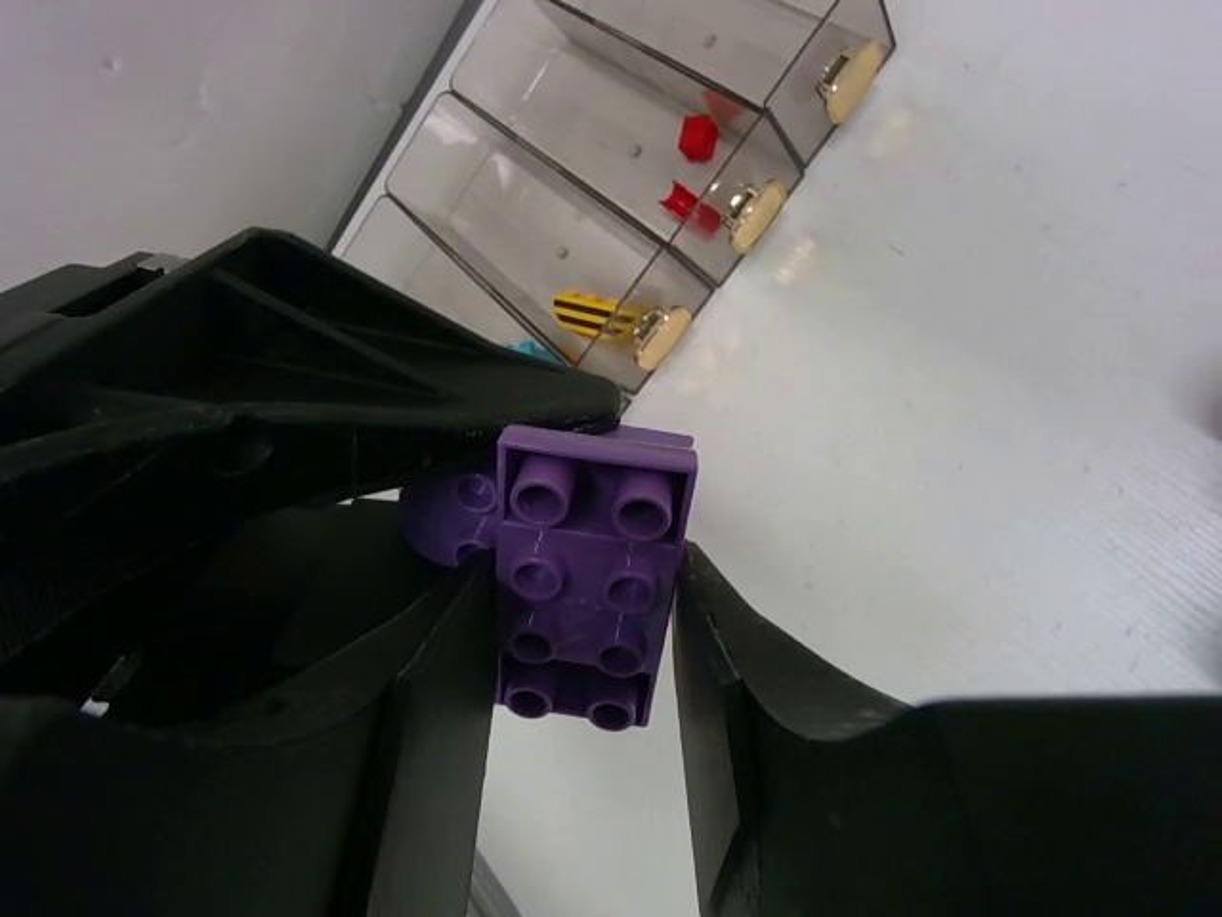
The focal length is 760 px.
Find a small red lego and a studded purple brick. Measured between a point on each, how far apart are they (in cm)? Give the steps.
Small red lego: at (697, 138), depth ~ 43.5 cm
Studded purple brick: at (596, 507), depth ~ 12.9 cm
Gap across the image ~ 20.2 cm
Depth gap = 43.5 - 12.9 = 30.6 cm
Total distance = sqrt(gap across the image**2 + depth gap**2) = sqrt(20.2**2 + 30.6**2) = 36.7 cm
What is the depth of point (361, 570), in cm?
15.6
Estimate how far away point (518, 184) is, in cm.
52.4
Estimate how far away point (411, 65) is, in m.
0.673
